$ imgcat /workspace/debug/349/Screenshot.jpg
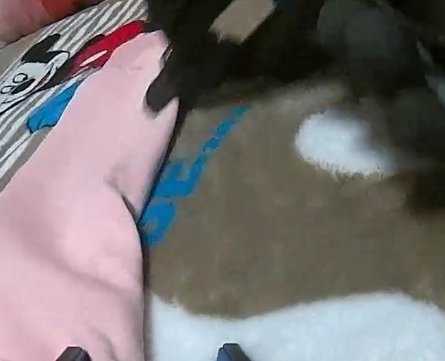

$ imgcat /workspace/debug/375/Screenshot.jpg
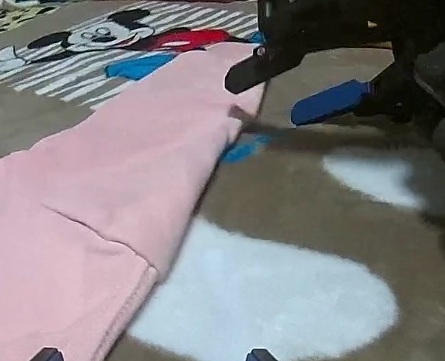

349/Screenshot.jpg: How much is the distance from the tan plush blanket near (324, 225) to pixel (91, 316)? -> 8.0 centimetres
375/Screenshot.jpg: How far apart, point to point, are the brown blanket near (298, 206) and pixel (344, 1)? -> 9.9 centimetres
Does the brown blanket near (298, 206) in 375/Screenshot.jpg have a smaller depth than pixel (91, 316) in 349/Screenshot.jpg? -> No
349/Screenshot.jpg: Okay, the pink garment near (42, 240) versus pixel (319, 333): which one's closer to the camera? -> Pixel (319, 333)
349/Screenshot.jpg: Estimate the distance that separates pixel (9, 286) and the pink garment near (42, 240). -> 2.5 centimetres
